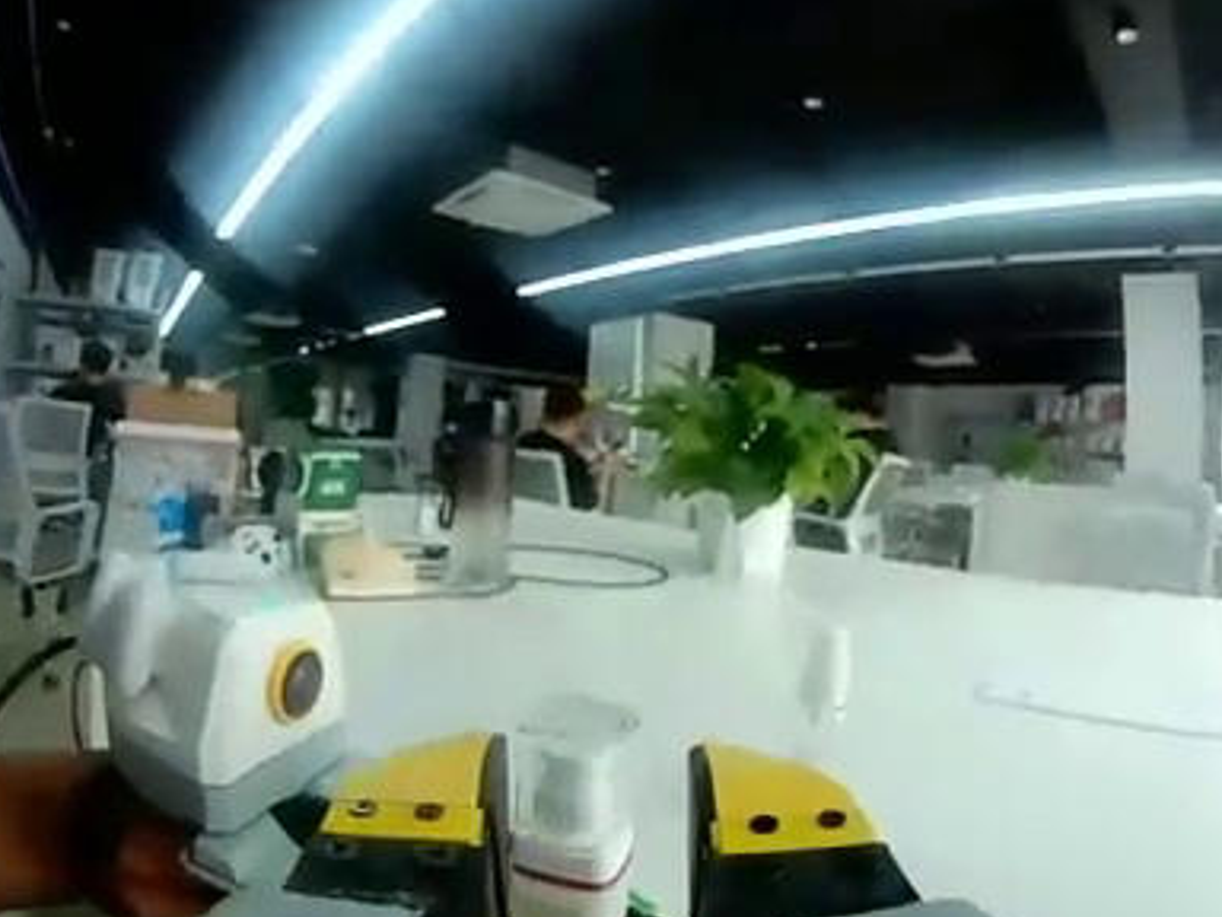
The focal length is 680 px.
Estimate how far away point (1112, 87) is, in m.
2.137
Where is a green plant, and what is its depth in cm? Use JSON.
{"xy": [746, 440], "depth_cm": 91.8}
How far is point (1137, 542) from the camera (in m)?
0.894
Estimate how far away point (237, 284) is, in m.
5.112
